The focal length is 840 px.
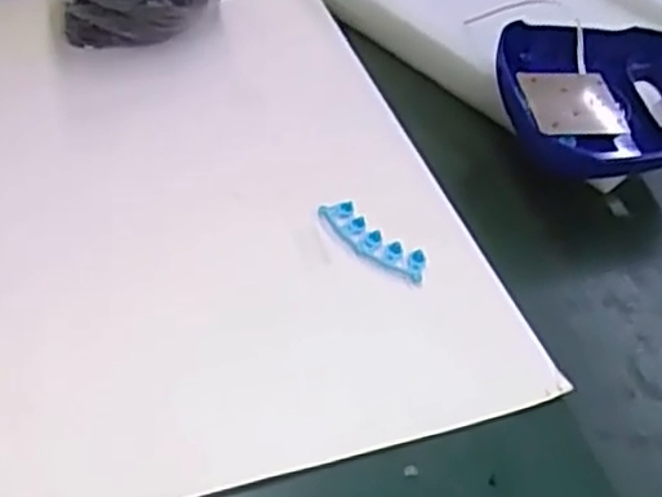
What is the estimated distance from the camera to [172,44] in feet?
2.508

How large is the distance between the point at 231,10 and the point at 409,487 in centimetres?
51.2

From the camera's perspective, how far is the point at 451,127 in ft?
2.695

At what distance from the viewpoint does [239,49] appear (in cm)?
75.0

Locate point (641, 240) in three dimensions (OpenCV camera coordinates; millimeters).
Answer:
(273, -8, 757)

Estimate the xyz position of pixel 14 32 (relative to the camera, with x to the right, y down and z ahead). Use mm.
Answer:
(-293, -200, 756)

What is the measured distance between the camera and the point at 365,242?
651mm

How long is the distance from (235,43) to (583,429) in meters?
0.439

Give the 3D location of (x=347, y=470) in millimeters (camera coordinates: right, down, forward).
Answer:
(10, 135, 523)

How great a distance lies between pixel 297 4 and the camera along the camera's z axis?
0.782m

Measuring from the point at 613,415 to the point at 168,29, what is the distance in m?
0.489

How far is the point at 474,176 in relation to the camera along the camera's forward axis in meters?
0.792

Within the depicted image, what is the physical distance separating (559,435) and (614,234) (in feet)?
0.830

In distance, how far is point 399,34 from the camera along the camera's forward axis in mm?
796

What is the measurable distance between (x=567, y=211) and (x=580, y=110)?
9.6 centimetres

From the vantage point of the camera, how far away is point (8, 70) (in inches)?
30.11

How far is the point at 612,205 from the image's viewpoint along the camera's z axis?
2.472ft

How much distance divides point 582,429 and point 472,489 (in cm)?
9.4
